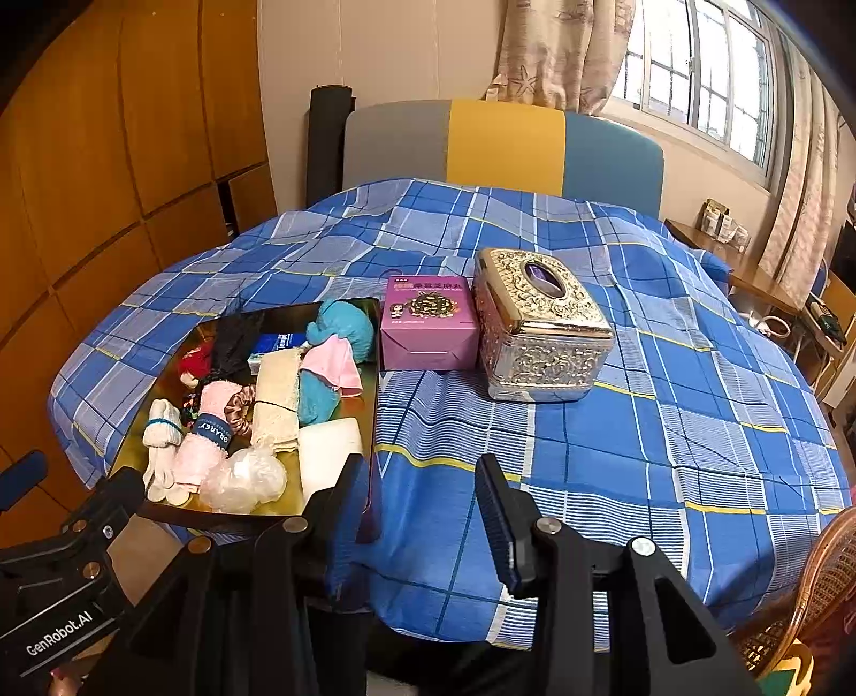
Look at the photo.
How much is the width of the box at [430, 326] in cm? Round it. Approximately 10 cm.
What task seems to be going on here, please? Probably sorting or packing small items in an open box.
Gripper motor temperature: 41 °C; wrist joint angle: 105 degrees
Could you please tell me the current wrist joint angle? 105 degrees.
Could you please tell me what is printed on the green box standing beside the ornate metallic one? The box is actually purple, with Chinese writing and a food picture.
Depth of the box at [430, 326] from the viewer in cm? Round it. Approximately 33 cm.
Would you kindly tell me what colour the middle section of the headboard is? Yellow.
